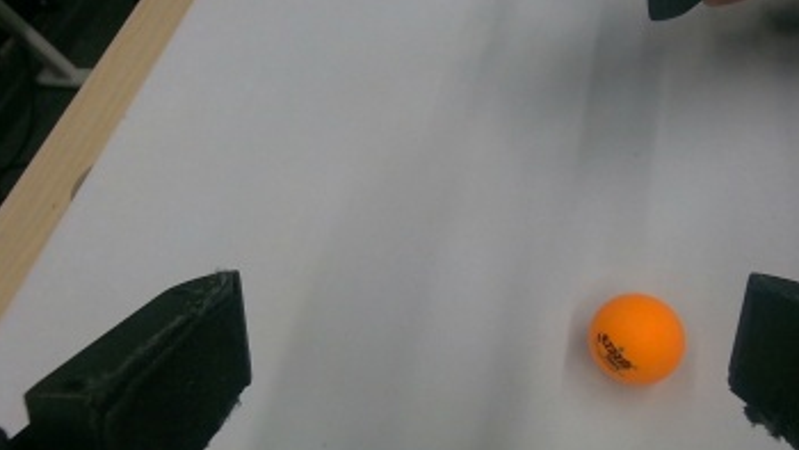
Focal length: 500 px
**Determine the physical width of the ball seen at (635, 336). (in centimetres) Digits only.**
3.7

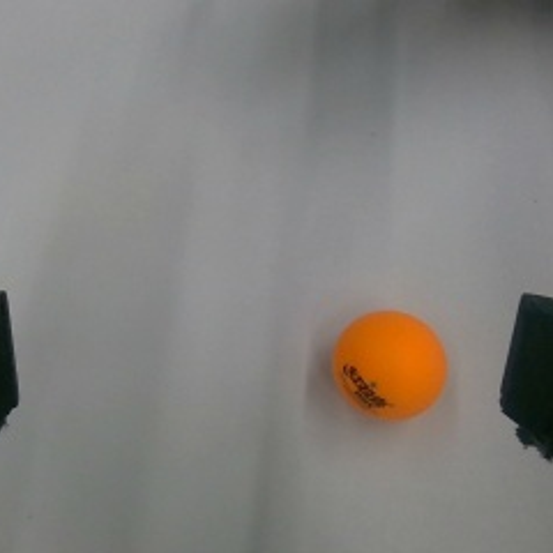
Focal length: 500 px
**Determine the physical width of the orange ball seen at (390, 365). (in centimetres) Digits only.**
4.0

